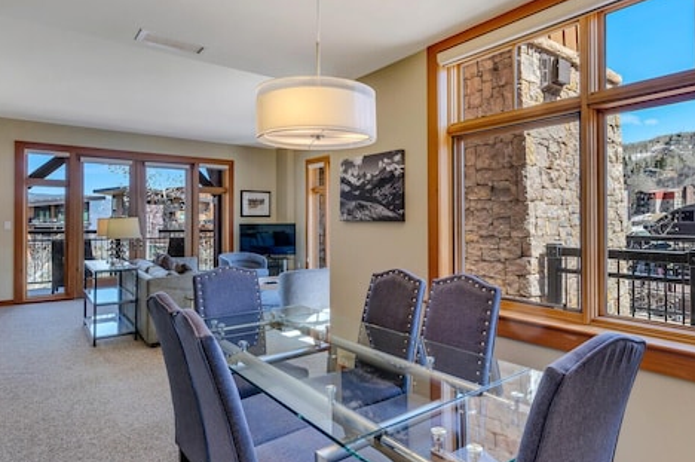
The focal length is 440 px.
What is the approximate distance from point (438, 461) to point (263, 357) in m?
1.25

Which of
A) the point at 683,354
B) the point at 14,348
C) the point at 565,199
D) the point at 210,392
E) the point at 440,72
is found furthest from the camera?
the point at 14,348

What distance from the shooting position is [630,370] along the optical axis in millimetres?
1002

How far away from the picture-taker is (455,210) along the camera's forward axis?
3140 mm

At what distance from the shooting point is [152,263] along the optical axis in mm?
5801

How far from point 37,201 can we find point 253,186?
3.31 m

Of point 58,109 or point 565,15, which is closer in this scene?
point 565,15

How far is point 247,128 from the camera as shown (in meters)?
7.07

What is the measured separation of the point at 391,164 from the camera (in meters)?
3.47

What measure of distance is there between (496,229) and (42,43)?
3.94m

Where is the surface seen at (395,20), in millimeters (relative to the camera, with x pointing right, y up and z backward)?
(310, 1318, -2735)

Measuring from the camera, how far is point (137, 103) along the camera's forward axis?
5745 mm

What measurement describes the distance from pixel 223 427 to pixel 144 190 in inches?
292

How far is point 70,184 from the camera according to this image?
7.38 meters

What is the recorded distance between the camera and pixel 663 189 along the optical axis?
2068 mm

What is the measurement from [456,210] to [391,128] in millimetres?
875

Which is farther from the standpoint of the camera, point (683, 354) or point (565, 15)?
point (565, 15)

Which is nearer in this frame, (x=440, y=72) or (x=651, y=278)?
(x=651, y=278)

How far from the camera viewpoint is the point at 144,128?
7337mm

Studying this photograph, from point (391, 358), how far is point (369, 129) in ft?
3.78

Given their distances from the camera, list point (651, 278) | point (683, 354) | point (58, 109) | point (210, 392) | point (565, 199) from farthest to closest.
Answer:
point (58, 109) → point (565, 199) → point (651, 278) → point (683, 354) → point (210, 392)

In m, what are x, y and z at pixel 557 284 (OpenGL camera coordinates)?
(1.29, -0.33, -2.58)

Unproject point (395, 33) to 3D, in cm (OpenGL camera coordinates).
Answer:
(33, 132, -293)
